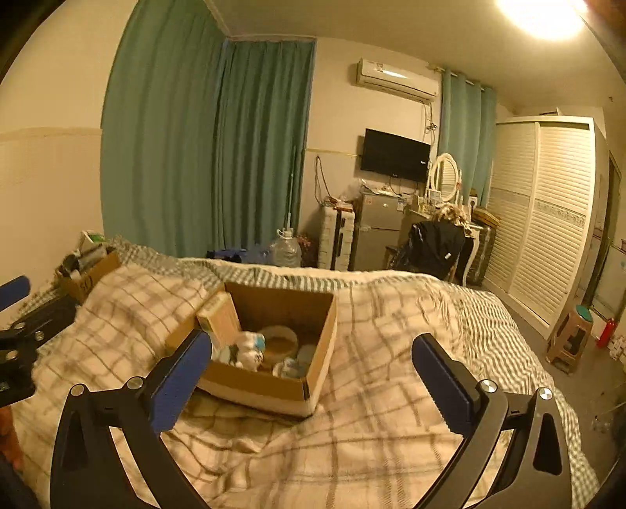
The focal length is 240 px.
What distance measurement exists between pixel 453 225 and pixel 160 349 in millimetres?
1456

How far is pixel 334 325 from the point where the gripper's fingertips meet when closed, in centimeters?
22.5

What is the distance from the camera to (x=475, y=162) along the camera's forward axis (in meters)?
1.890

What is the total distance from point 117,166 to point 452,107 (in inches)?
106.84

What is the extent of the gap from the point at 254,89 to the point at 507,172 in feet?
8.323

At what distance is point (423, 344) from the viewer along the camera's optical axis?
0.305ft

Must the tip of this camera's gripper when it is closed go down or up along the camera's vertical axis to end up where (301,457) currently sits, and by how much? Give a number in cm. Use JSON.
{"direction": "down", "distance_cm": 14.5}

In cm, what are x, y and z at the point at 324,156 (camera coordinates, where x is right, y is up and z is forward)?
(10.8, 93.6, 199.1)

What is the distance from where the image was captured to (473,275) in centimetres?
204.8

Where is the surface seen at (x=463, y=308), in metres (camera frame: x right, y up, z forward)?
(0.319, -0.097, 0.432)

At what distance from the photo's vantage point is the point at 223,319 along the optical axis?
35.1 cm

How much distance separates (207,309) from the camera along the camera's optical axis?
0.333 meters

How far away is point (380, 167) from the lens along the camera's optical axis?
6.508ft

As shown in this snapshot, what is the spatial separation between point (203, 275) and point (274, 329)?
263 millimetres

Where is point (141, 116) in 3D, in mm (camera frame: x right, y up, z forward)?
(-844, 724, 798)

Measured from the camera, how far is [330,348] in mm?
320

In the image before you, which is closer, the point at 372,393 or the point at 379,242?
the point at 372,393

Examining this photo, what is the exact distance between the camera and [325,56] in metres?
1.645

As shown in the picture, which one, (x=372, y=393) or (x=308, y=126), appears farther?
(x=308, y=126)

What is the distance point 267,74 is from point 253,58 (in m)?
0.221

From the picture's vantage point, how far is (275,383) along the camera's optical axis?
226 mm

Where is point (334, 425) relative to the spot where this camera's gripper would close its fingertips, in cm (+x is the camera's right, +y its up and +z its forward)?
(2.4, -14.6, 9.7)

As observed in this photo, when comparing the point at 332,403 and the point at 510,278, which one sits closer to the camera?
the point at 332,403

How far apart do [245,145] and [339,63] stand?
3.929 feet

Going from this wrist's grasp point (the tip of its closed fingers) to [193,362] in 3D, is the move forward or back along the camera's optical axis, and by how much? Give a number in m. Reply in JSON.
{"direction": "back", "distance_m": 0.045}
